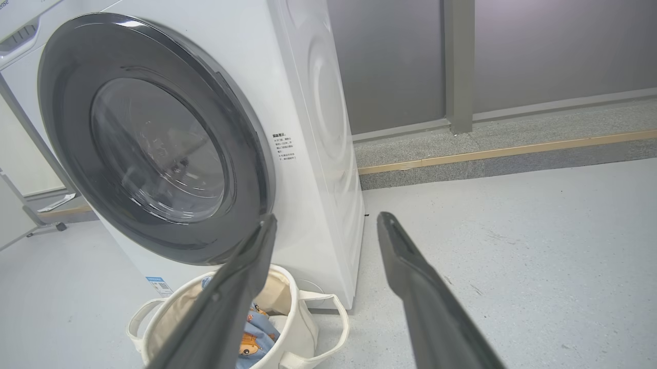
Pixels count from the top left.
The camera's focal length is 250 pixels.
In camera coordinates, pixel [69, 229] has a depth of one hundred sixty-seven centimetres.
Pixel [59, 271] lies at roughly one hundred twenty-one centimetres from the camera.
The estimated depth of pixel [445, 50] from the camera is one hundred six centimetres.
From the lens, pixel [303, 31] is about forty-five centimetres away.
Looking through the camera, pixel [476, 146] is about one hundred five centimetres away.
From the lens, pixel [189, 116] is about forty-four centimetres away.
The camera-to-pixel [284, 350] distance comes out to thirty-nine centimetres.
